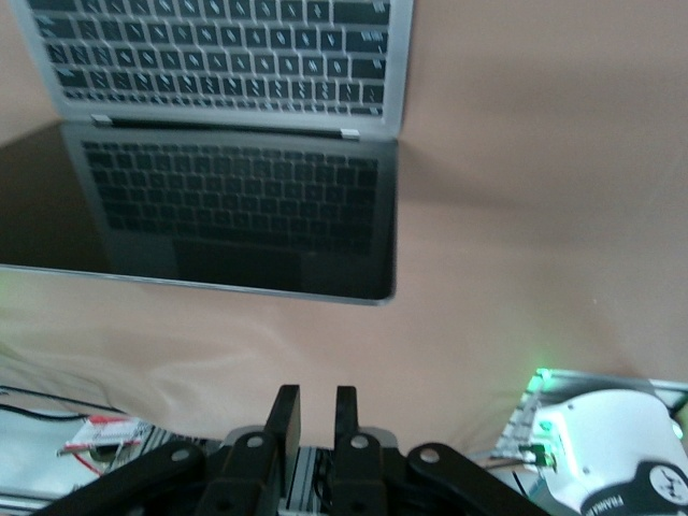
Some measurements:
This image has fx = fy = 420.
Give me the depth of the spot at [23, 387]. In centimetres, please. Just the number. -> 68.1
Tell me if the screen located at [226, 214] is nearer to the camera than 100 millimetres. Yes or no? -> no
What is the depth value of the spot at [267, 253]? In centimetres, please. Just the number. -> 22.1
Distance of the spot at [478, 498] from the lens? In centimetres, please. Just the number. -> 9.3
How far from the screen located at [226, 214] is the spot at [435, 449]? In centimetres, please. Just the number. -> 18.8
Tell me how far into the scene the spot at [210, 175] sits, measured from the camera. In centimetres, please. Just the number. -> 29.0
